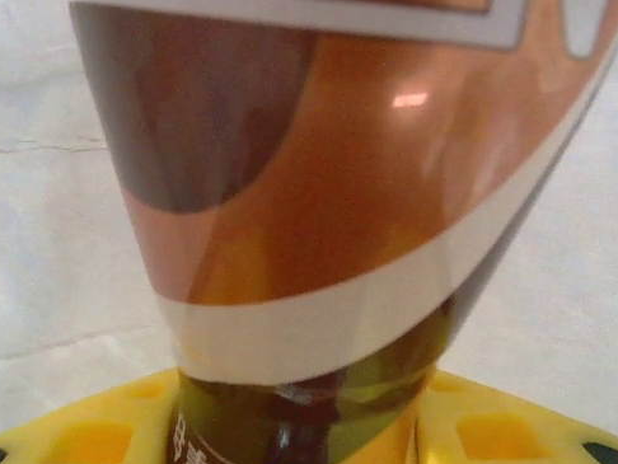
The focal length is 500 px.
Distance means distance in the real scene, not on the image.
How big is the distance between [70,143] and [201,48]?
73mm

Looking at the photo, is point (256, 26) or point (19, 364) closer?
point (256, 26)

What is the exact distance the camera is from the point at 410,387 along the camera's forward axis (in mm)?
67

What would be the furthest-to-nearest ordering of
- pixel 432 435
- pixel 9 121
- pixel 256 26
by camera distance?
1. pixel 9 121
2. pixel 432 435
3. pixel 256 26

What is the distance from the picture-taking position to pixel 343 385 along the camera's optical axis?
0.06m

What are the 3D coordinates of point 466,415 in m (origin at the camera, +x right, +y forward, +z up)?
(0.022, 0.073, -0.026)

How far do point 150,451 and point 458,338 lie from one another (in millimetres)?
78

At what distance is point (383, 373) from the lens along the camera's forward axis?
0.206 feet

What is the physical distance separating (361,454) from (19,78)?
0.339 ft

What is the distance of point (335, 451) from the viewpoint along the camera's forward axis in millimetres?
64

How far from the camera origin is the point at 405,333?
0.06 metres

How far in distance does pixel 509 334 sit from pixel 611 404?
0.100ft

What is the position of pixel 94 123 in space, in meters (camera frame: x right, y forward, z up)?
(-0.048, 0.109, 0.024)

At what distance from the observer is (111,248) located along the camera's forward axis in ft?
0.37

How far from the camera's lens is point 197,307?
61 millimetres

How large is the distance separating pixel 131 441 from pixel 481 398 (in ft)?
0.17

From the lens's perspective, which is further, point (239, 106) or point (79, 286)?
point (79, 286)

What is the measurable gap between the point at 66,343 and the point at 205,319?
0.240 feet

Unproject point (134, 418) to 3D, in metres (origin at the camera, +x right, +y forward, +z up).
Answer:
(-0.025, 0.071, -0.026)

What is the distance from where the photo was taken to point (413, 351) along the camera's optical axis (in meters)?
0.06

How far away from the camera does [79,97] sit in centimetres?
10.7

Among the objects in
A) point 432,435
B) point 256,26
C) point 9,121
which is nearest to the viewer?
point 256,26

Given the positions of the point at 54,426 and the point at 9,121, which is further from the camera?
the point at 9,121
